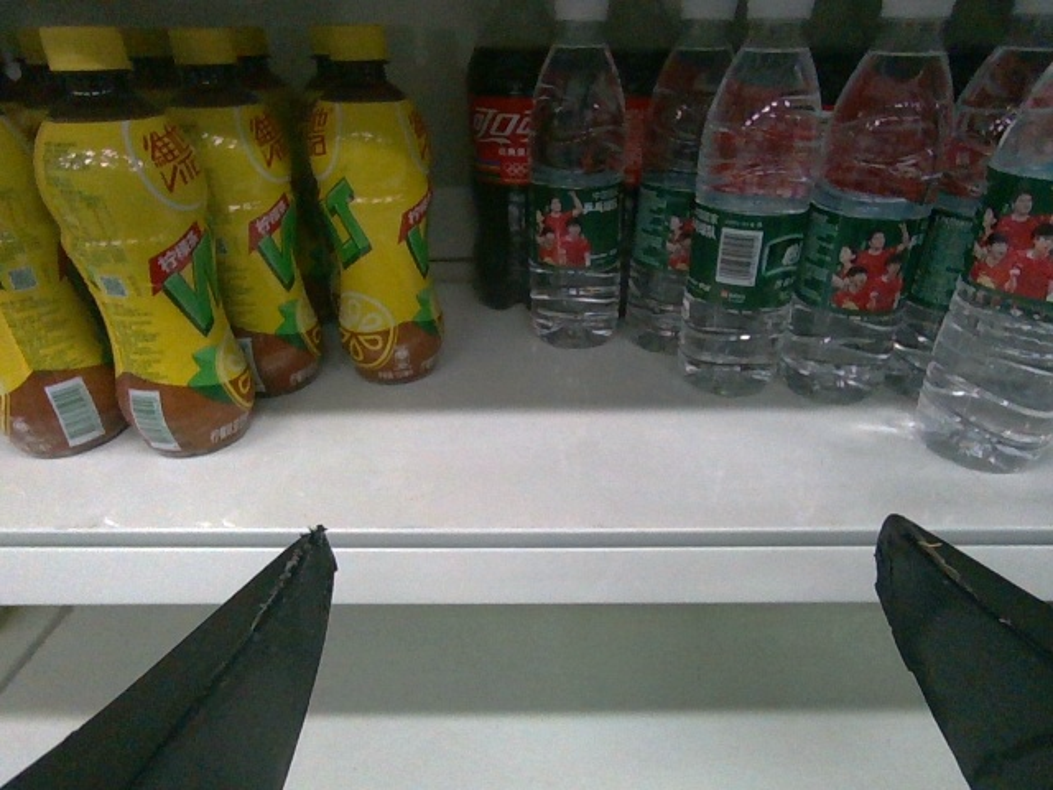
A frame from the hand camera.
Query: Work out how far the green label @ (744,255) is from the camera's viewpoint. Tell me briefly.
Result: That's 36.9cm.
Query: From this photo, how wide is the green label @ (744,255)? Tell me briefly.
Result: Close to 5.9cm.
